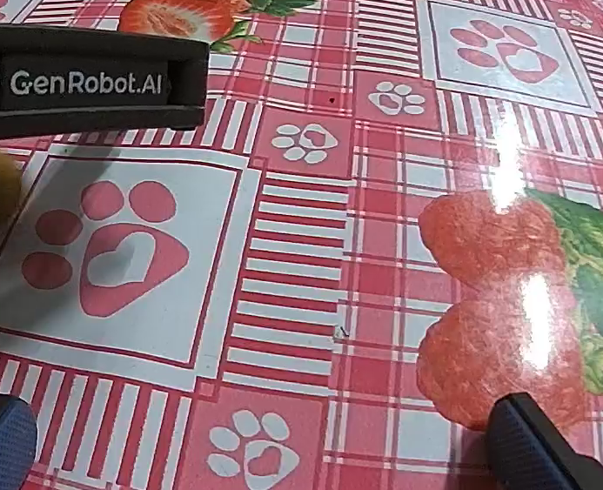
From the lens, point <213, 399> is about 11.5 cm away.
Relative to the camera, point <499, 27> sits at a depth of 21.7 cm.
Of point <123, 372> and point <28, 206>, the more remote from the camera is point <28, 206>.
The estimated distance from point <28, 206> to point <123, 372> is 6.4 cm.
From the lens, point <114, 58> is about 9.7 cm away.
